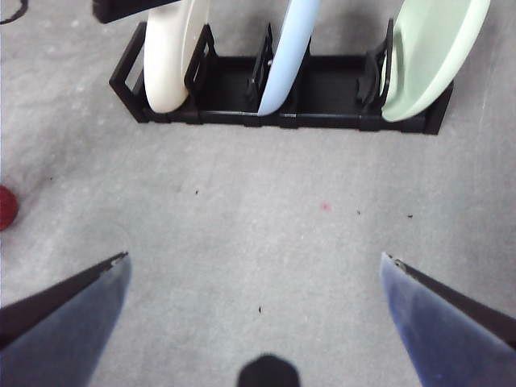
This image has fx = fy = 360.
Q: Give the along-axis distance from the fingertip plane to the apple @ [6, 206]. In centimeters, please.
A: About 30.0 cm
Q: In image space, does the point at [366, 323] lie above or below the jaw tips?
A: Below
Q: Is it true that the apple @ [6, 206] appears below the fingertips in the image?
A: No
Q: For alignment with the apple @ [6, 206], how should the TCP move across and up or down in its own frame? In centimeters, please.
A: 31.8 cm left, 10.8 cm down
